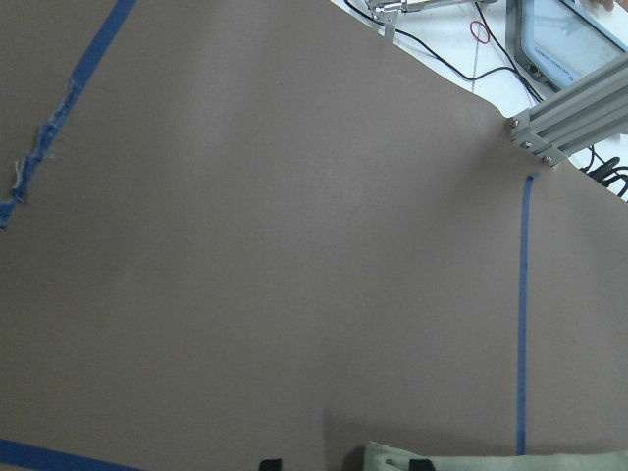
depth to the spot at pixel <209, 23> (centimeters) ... 34.7
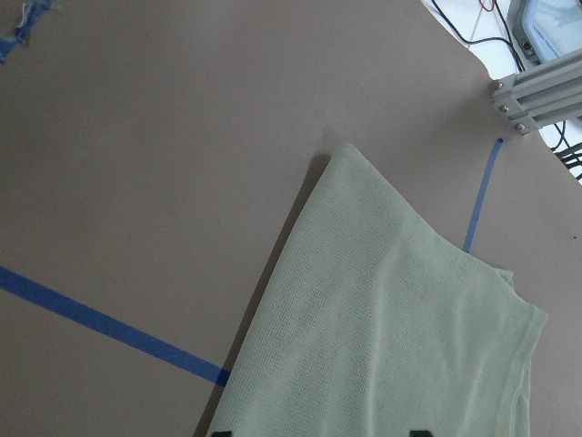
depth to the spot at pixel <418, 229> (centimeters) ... 39.3
